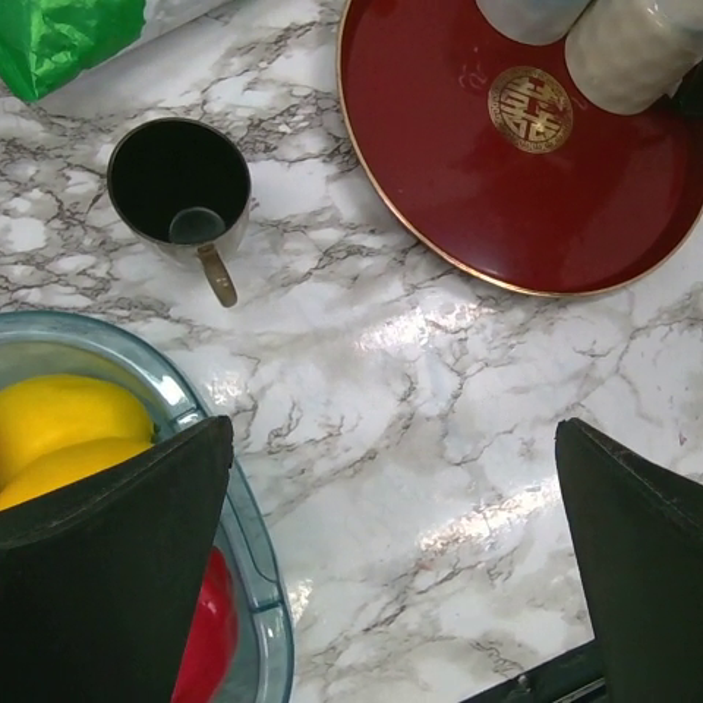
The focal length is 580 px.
Query: If the gripper closed right now aiming at the mug seen at 176,175, on which side of the mug seen at 176,175, from the camera's view, would the gripper close, right or left?
Options: right | left
Result: right
Query: From the camera's view, which side of the mug seen at 176,175 faces away from the white bottle seen at 538,22, right or left, so a sideways reach there won't hit the white bottle seen at 538,22?
Options: left | right
Result: left
Query: If the image is revealed gradually from the bottom up, which of the white bottle seen at 538,22 or the mug seen at 176,175 appears first?
Options: the mug | the white bottle
Result: the mug
